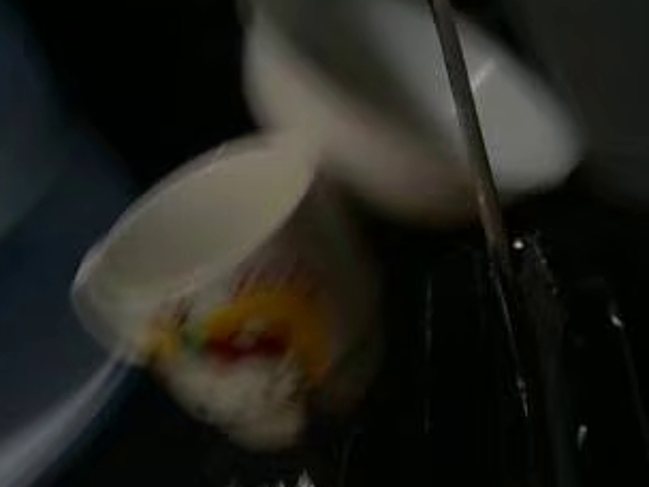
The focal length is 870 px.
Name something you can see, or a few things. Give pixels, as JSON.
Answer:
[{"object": "thin metal handle", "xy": [445, 41]}]

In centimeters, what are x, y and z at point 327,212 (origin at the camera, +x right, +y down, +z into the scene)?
(0.2, -1.1, 31.3)

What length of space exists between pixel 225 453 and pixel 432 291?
26.7cm

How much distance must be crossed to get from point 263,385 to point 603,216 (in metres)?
0.151

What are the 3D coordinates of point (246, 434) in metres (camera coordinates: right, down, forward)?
(-0.028, 0.071, 0.342)

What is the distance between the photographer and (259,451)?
33.2 centimetres

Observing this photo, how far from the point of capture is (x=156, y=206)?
355mm

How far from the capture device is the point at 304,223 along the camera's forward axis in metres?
0.303

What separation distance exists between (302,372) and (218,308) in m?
0.042

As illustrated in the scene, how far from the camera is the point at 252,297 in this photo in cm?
30.2

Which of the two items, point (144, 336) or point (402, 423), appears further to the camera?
point (144, 336)

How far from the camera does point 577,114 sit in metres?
0.348

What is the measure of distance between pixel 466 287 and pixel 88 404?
31.3cm

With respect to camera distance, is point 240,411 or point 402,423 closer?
point 402,423

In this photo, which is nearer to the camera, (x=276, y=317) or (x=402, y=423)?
(x=402, y=423)

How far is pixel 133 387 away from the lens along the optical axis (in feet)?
1.289

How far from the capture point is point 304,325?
314mm

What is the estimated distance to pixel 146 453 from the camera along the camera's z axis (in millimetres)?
365
